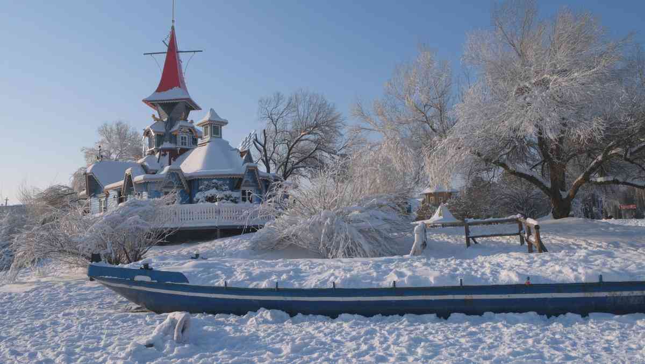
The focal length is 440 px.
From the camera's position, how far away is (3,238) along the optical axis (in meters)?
18.0

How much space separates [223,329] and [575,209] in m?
32.6

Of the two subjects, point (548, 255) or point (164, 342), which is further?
point (548, 255)

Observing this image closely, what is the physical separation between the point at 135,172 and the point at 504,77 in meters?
20.4

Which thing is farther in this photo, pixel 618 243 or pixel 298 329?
pixel 618 243

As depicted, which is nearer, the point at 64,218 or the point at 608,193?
the point at 64,218

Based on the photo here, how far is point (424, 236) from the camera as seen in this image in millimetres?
12992

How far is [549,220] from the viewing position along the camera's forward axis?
1697 cm

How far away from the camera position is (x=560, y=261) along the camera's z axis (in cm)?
815

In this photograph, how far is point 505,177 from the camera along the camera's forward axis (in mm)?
23656

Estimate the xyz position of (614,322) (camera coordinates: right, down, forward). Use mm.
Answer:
(4412, 2123, 6656)

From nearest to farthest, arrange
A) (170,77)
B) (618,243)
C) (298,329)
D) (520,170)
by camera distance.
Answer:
(298,329) < (618,243) < (520,170) < (170,77)

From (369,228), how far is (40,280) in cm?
998

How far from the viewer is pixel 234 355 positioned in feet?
19.0

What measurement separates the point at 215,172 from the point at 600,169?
17.9 metres

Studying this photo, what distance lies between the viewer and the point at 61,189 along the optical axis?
1415 inches

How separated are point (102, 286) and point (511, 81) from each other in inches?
581

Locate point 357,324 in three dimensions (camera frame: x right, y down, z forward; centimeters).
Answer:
(57, 228, 708)

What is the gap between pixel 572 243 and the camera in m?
13.5

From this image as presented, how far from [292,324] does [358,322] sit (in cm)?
109

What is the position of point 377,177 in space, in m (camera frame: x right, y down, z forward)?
(2.01, -0.17, 16.27)

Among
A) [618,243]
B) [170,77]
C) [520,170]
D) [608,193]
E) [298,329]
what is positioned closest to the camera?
[298,329]

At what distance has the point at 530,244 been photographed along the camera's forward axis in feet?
39.2
